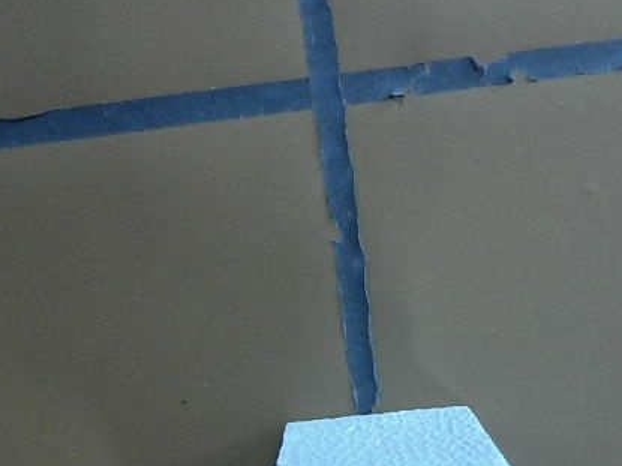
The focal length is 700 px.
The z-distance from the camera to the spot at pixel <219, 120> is 22.5 cm.
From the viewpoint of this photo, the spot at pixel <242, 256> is 22.5 cm away.
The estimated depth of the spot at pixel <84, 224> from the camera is 22.7 cm.
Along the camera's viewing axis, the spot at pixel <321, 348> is 22.3 cm out.
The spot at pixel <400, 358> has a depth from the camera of 22.2 cm.
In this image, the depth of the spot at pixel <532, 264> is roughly 22.0 cm.
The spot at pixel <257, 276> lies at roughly 22.5 cm from the camera.
